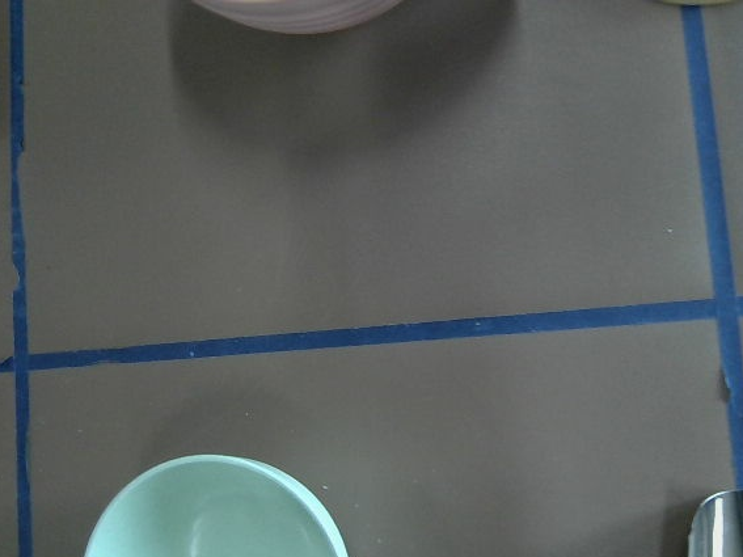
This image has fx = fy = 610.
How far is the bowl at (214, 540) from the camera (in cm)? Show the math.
Physical size ~ 12.7 cm
Edges: (89, 541), (342, 541)
Size in the image = 342 - 89 = 253 px
Distance from the camera = focal length * physical size / size in the image = 610 * 12.7 / 253 = 30.6 cm
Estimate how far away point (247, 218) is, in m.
0.349
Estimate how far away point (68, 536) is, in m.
0.358
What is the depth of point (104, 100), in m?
0.371
